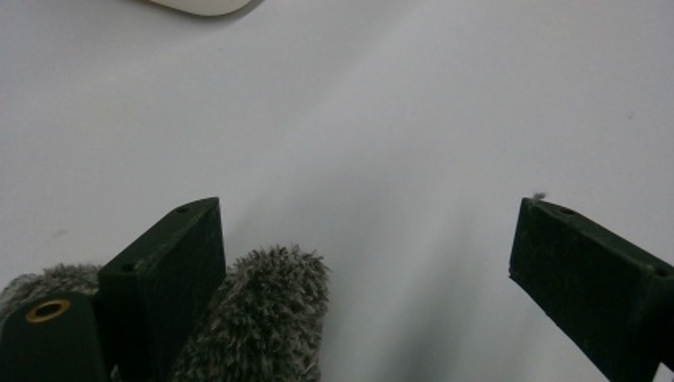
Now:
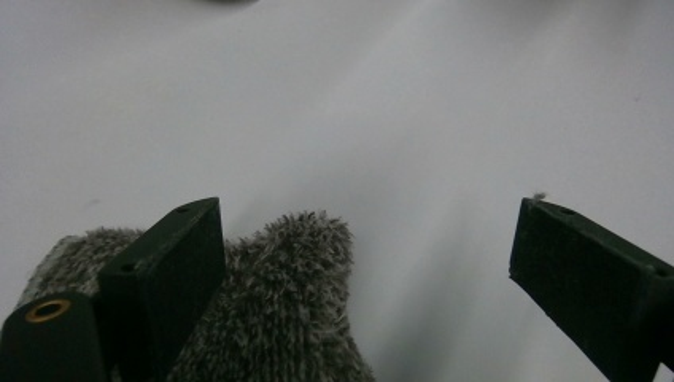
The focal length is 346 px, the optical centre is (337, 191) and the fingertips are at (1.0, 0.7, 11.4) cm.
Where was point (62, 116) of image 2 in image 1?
[33, 141]
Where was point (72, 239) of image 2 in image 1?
[26, 279]
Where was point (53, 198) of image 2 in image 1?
[18, 228]
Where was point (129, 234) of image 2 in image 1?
[90, 271]
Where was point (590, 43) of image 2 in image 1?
[589, 50]
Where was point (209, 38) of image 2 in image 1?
[191, 56]
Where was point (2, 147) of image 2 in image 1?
out of view
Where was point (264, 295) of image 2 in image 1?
[227, 342]
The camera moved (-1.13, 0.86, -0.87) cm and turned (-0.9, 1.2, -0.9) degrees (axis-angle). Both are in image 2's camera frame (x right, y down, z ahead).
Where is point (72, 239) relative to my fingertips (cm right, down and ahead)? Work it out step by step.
In image 1: (26, 279)
Lens distortion: small
With the camera's turn undone = (26, 279) rotated by (0.9, -1.2, 0.9) degrees = (13, 270)
Disparity in x = 13 - 72 = -59 px
Pixels from centre = 13 - 337 = -324 px
Depth = (focal length * move right - pixels from centre * move ahead) / disparity = (346 * (-1.13) - (-324) * (-0.87)) / (-59) = (-390.98 - 281.88) / (-59) = -672.86 / (-59) = 11.4 cm
Right of the camera = (x - centre x) * depth / focal length = (72 - 337) * 11.4 / 346 = -8.7 cm
Down from the camera = (y - centre y) * depth / focal length = (239 - 191) * 11.4 / 346 = 1.6 cm
Offset = (right, down, depth) - fingertips = (-8.7, 1.6, 11.4) - (1.0, 0.7, 11.4) = (-9.7, 0.9, 0.0) cm
Would the fingertips close on that exact spot? no
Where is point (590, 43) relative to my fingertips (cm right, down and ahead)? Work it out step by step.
In image 1: (589, 50)
Lens distortion: small
With the camera's turn undone = (589, 50) rotated by (0.9, -1.2, 0.9) degrees = (582, 50)
Disparity in x = 582 - 590 = -8 px, too small to triangulate
Depth by eye ~ 21.2 cm
Right of the camera ~ 15.7 cm
Down from the camera ~ -9.1 cm
Offset = (right, down, depth) - fingertips = (15.7, -9.1, 21.2) - (1.0, 0.7, 11.4) = (14.7, -9.8, 9.8) cm
Would the fingertips close on that exact spot? no
